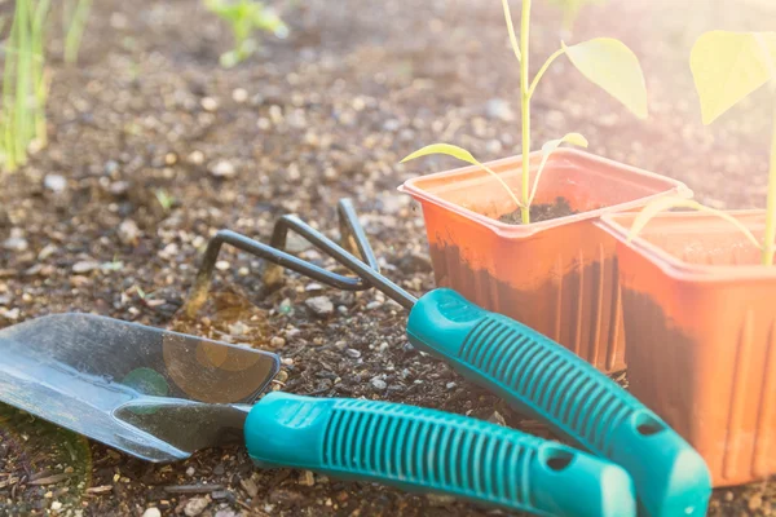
Estimate the camera's range to the green leaf at (683, 204). Report lengths in millimetres. No need to be exact. Write numbers in words.

three hundred seventy-seven millimetres

I need the width of the orange plastic pot at (539, 252). Report lengths in millimetres. No need to be exact. Write numbers in words.

eighty-six millimetres

What depth does the camera see the orange plastic pot at (539, 252) at? Report lengths in millimetres. No need to be exact. Write numbers in words.

four hundred sixteen millimetres

